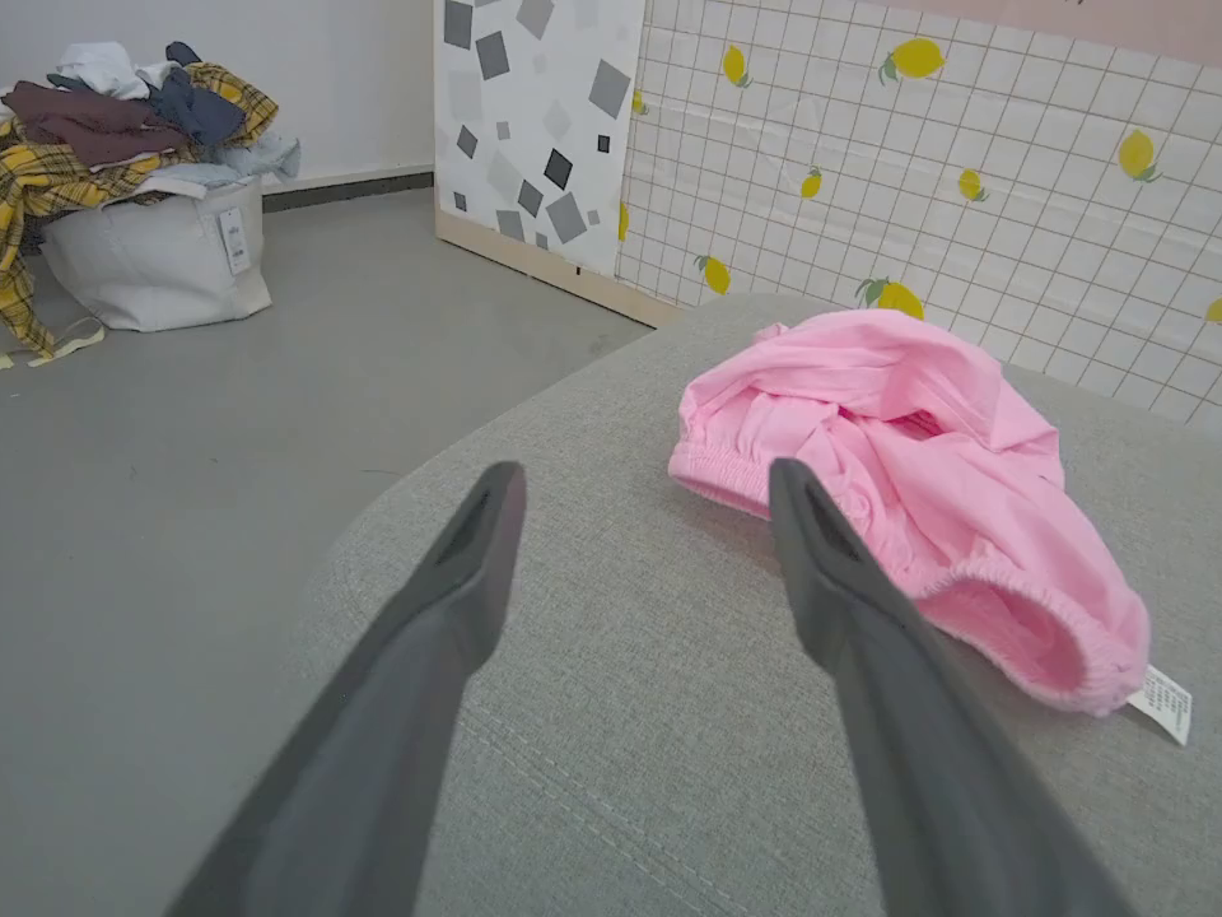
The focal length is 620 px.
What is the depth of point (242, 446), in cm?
88.7
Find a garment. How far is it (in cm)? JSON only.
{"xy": [858, 392], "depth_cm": 31.3}
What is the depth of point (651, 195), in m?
1.170
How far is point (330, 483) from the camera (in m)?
0.843
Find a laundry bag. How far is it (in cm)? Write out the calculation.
Pixel: (157, 263)
Edges: (59, 281), (262, 246)
Span in pixels = √((262 - 59)² + (281 - 246)²) = 206 px
Actual span ≈ 33.7 cm
Distance = focal length · actual span / span in pixels = 620 · 33.7 / 206 = 101.4 cm
